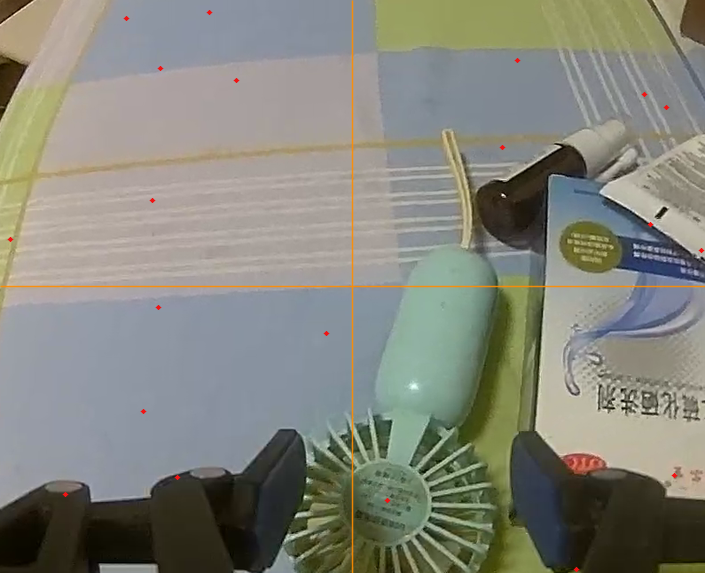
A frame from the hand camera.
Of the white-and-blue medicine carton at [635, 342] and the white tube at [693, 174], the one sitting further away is the white tube.
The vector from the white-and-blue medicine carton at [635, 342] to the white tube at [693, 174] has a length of 87 mm.
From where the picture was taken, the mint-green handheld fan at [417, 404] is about 195 mm away.
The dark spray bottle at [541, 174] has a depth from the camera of 251 mm.
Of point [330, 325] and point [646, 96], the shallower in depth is point [330, 325].
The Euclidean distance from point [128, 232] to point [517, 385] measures 174 mm.
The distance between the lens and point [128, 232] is 277 mm.
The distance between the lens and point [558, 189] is 226 mm.
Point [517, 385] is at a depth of 228 mm.
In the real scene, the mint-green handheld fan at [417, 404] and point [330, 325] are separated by 62 mm, point to point.
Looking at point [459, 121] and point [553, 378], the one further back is point [459, 121].
